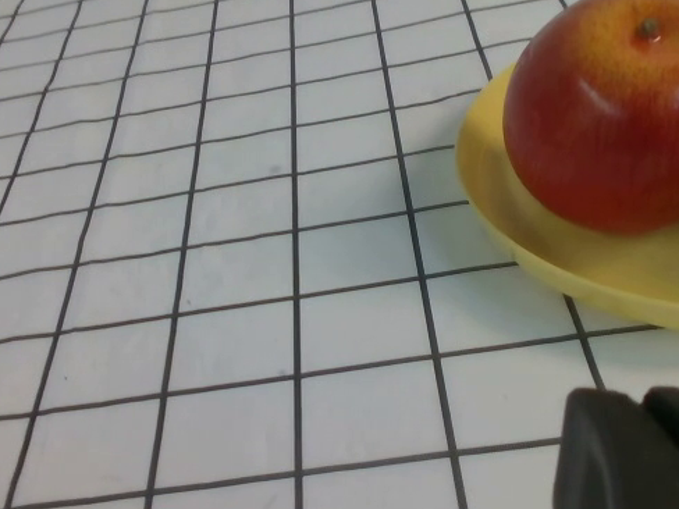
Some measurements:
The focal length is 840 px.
The depth of pixel (484, 448) is 26 cm.
The Euclidean distance from pixel (252, 302) to pixel (120, 301) measures 6 cm.
Straight-line distance, pixel (447, 238) to pixel (484, 448): 10 cm.
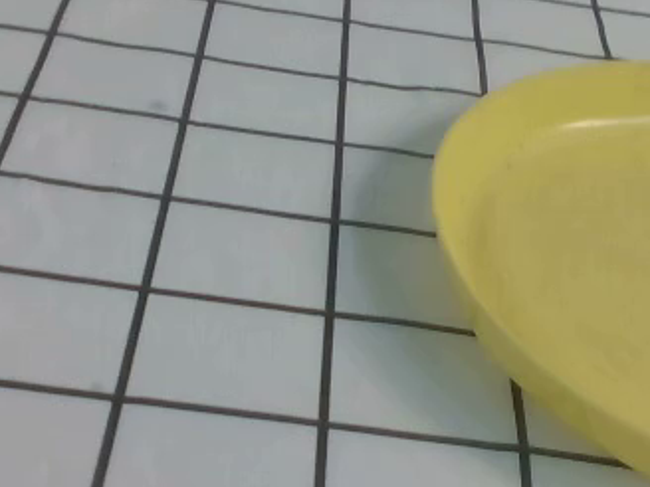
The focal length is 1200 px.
The depth of pixel (108, 428) is 27 cm.
The Euclidean distance from pixel (108, 428) to pixel (573, 246) measures 15 cm.
Straight-line distance, pixel (70, 127) to pixel (341, 274): 10 cm.
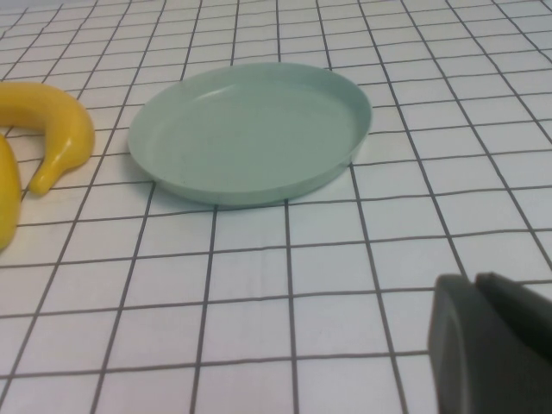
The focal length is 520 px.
The depth of pixel (143, 267) is 31 cm.
The Euclidean distance from pixel (467, 326) to pixel (94, 221) measures 30 cm.
Straight-line distance, pixel (59, 174) to pixel (174, 252): 12 cm.
